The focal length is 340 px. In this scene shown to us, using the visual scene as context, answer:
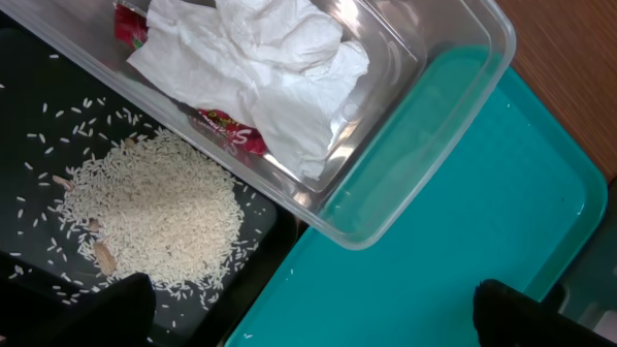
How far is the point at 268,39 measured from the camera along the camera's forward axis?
0.23m

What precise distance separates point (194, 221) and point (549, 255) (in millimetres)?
415

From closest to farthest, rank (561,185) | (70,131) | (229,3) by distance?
(229,3) < (70,131) < (561,185)

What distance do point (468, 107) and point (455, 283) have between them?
0.24 m

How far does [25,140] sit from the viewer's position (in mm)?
247

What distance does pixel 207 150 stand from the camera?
205 millimetres

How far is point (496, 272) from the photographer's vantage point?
38.7 centimetres

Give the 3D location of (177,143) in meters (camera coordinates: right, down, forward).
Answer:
(-0.105, -0.025, 0.272)

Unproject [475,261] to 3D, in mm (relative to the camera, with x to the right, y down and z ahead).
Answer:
(190, 100, 375)

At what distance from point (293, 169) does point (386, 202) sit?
3.09 inches

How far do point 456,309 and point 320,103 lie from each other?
0.29m

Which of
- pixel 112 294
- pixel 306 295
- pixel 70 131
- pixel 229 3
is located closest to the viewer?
pixel 112 294

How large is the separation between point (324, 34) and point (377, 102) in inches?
3.38

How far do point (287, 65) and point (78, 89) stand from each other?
0.15 m

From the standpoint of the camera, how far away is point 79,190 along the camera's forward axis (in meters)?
0.26

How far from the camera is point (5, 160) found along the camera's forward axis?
0.25m

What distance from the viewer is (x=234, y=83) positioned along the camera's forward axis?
0.23 m

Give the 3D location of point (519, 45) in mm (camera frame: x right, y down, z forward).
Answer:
(220, -133, 341)

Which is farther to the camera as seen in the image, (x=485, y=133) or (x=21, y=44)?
(x=485, y=133)

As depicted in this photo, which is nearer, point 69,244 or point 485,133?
point 69,244

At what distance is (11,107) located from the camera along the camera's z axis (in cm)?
24.2

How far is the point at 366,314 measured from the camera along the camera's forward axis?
353mm
